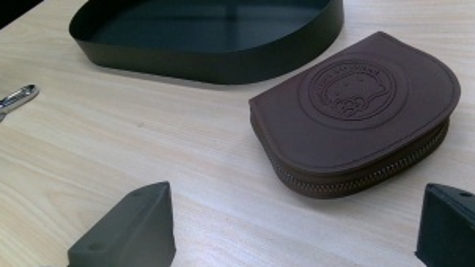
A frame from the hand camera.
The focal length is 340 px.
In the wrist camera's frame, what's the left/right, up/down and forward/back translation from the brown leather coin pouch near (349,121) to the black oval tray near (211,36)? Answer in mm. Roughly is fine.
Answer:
95 left, then 105 up, then 144 forward
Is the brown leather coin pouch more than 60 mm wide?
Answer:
Yes
